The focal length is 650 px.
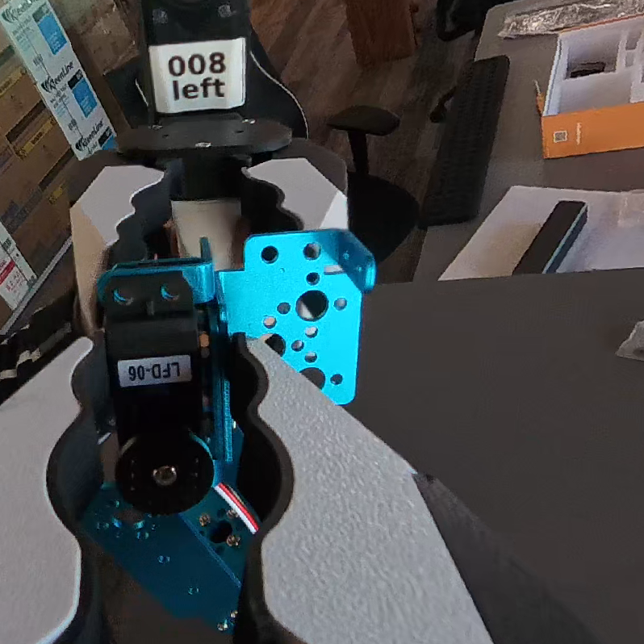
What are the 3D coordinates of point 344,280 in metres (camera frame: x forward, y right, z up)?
(0.160, 0.003, 0.009)

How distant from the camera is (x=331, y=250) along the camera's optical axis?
159 mm

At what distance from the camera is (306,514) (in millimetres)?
86

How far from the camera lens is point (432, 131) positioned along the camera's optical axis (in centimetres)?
301.7

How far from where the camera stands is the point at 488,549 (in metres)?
0.09

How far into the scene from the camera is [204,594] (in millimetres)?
162

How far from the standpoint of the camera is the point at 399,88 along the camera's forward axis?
342.6 cm

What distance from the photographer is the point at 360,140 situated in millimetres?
1940

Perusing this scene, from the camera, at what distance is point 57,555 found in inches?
2.86

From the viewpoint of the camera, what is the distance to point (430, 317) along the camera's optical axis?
0.60 meters
